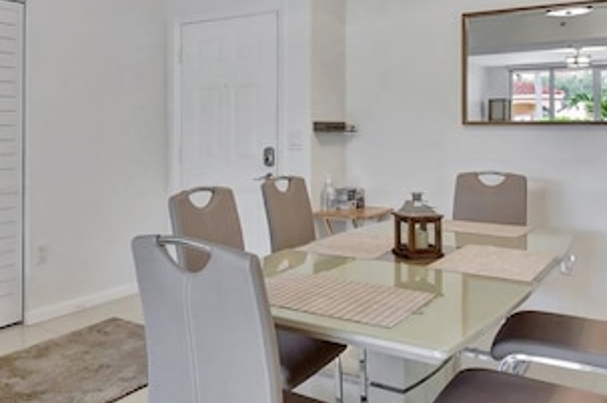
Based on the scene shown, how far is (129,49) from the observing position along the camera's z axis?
4.21 metres

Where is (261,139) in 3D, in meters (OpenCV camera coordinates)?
(-0.31, -0.44, 4.21)

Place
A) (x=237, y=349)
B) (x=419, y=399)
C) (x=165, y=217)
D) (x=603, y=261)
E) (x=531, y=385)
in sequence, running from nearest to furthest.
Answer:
1. (x=237, y=349)
2. (x=531, y=385)
3. (x=419, y=399)
4. (x=603, y=261)
5. (x=165, y=217)

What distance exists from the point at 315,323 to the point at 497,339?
1010 mm

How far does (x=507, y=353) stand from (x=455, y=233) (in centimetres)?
65

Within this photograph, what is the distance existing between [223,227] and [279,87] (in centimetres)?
190

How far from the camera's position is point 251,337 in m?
1.28

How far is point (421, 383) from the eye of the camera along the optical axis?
7.10ft

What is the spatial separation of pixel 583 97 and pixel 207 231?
7.96 feet

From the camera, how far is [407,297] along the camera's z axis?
1.70 metres

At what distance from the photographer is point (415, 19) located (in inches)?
157

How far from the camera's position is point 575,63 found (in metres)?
3.55

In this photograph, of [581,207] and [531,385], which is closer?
[531,385]

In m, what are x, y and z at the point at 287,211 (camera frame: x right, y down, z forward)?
(-0.08, 0.04, 2.82)

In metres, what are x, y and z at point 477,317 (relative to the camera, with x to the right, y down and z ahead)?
(0.42, 0.28, 1.53)

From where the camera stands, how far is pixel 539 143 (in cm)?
371

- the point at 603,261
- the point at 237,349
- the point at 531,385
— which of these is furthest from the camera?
the point at 603,261

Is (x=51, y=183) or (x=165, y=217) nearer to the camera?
(x=51, y=183)

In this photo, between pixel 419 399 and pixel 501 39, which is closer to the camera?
pixel 419 399

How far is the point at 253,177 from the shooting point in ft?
14.0

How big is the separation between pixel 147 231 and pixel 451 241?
267 centimetres

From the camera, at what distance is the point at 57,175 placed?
150 inches

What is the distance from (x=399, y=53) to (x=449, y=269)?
7.81ft
